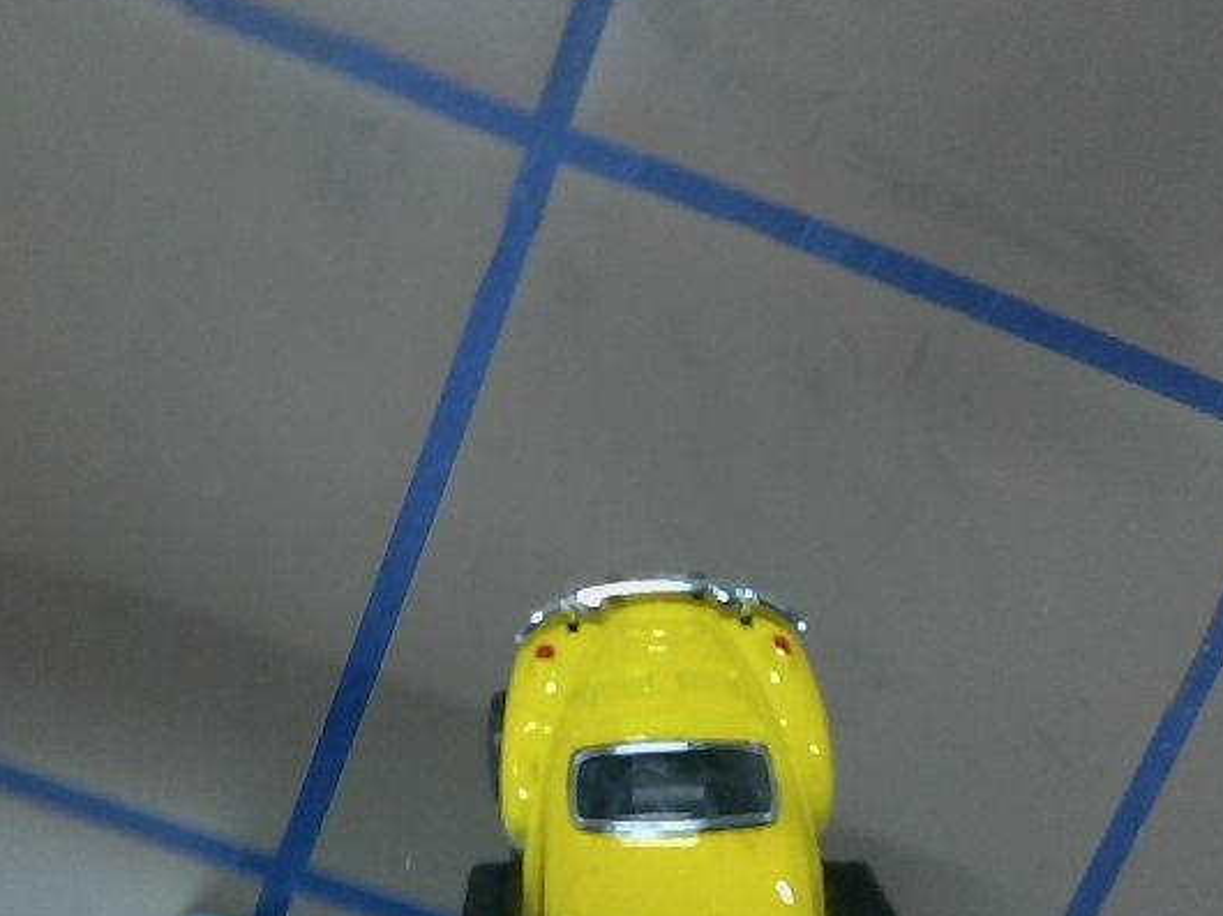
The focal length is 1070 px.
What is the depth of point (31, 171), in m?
0.299
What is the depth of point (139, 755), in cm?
32.9
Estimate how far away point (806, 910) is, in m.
0.131
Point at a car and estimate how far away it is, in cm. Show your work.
Pixel: (661, 727)
Opposite edges: (508, 834), (820, 834)
Size in the image = 820 - 508 = 312 px
Real size ≈ 4.3 cm
Distance from the camera = focal length * real size / size in the image = 1070 * 4.3 / 312 = 14.7 cm
